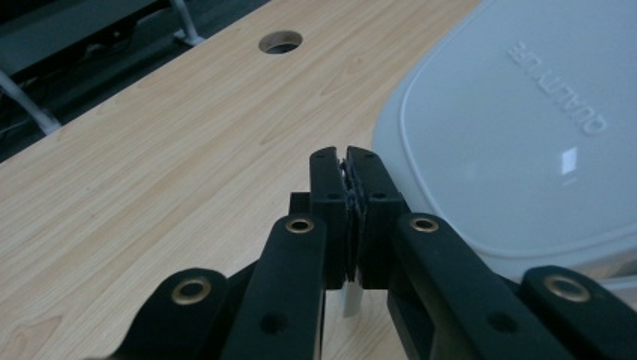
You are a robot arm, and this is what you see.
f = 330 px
camera depth of the spot at <71, 251> (cm) = 22.6
counter (x, y) = <149, 173>
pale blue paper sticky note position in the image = not visible
